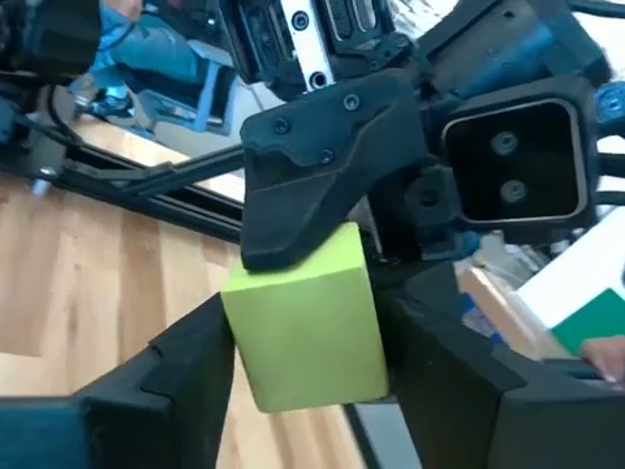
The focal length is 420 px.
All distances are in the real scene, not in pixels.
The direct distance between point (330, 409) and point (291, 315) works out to 36 centimeters.
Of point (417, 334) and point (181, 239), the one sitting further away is point (181, 239).
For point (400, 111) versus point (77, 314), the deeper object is point (77, 314).
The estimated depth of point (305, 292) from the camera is 9 centimeters.
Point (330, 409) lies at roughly 41 centimeters from the camera.
